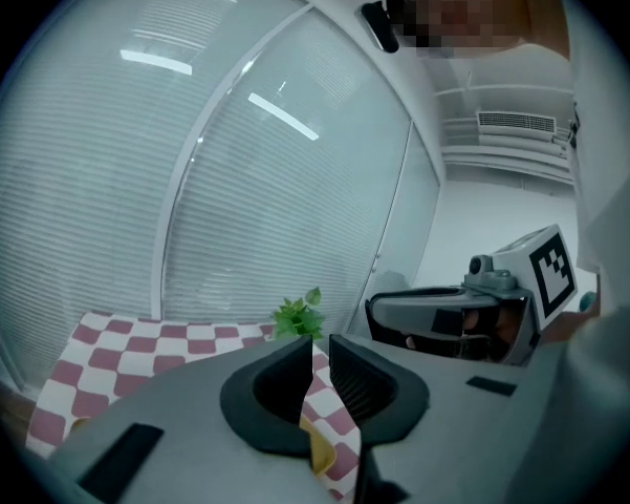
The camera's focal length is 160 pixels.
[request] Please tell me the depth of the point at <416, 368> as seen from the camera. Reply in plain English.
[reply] About 5.2 centimeters.
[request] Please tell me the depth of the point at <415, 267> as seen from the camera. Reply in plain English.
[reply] About 151.9 centimeters.
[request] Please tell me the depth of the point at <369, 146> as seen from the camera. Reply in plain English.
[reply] About 76.1 centimeters.
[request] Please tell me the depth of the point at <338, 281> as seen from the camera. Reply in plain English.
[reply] About 85.5 centimeters.
